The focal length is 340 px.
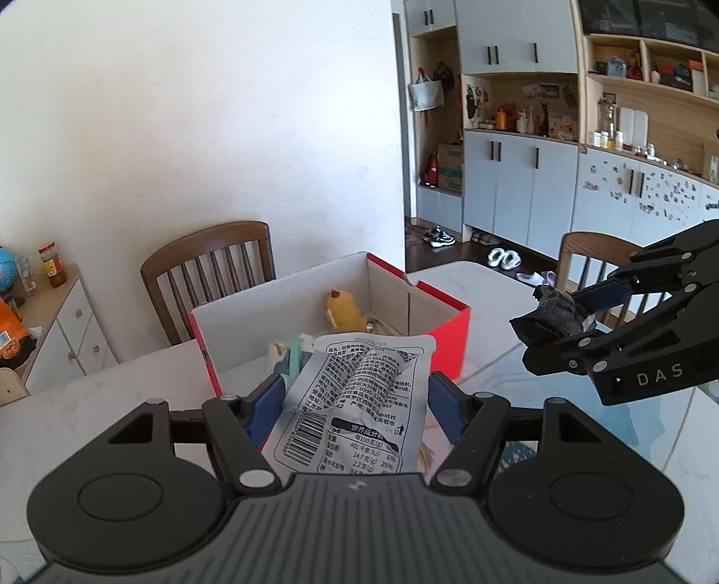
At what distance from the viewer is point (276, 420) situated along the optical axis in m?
0.130

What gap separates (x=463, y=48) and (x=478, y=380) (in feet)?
8.579

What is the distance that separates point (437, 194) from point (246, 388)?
2791 millimetres

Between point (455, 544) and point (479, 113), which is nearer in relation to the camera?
point (455, 544)

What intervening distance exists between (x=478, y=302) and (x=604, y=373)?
479mm

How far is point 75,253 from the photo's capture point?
2.670 feet

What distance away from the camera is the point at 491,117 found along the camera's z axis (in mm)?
2312

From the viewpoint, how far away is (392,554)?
4.0cm

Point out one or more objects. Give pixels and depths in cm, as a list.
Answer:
- silver snack packet (360,396): 13.8 cm

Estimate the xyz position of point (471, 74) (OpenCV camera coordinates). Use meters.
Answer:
(0.879, -1.716, 2.037)

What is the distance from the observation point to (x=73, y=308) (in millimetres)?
726

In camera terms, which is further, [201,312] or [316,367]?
[201,312]

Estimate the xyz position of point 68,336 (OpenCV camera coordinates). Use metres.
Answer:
(-0.766, 0.096, 0.651)

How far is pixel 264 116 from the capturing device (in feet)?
3.172

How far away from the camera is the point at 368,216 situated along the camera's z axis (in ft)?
4.361

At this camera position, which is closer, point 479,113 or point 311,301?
point 311,301

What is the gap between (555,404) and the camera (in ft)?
0.280

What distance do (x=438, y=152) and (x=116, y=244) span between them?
8.443 feet
